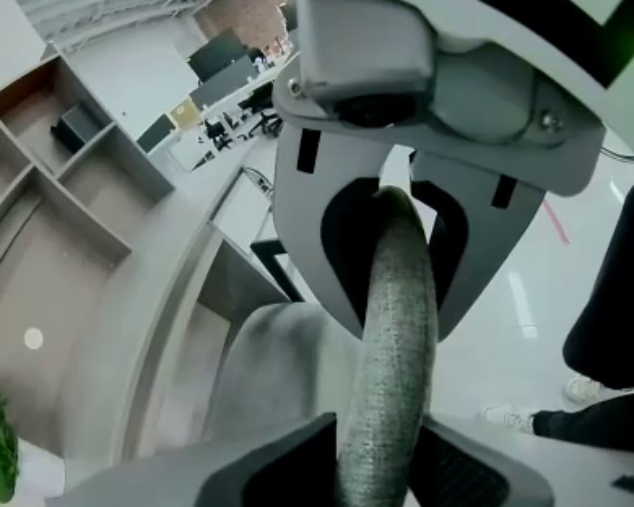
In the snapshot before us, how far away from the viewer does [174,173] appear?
3.703m

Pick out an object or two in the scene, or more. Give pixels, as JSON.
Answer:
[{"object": "backrest", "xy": [272, 376]}]

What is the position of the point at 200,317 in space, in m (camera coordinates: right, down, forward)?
(-0.404, 0.208, 0.808)

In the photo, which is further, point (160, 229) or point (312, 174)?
point (160, 229)

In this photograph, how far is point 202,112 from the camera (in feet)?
8.341

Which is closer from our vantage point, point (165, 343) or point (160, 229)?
point (165, 343)

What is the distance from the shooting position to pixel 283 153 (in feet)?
0.356

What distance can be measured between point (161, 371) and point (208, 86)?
2880 millimetres

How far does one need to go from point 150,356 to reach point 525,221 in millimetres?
481

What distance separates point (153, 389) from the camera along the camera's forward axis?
33.5cm

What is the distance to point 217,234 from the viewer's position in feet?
1.767

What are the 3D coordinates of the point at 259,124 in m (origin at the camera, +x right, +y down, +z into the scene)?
(-0.928, -2.000, 3.711)

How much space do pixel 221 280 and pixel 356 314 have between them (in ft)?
2.080

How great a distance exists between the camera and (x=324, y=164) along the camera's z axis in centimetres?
10.4

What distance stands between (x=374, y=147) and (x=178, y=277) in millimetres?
442

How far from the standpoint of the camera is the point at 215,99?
7.971 feet

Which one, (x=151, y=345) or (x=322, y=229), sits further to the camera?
(x=151, y=345)

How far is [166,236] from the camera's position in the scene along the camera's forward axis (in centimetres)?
52.5
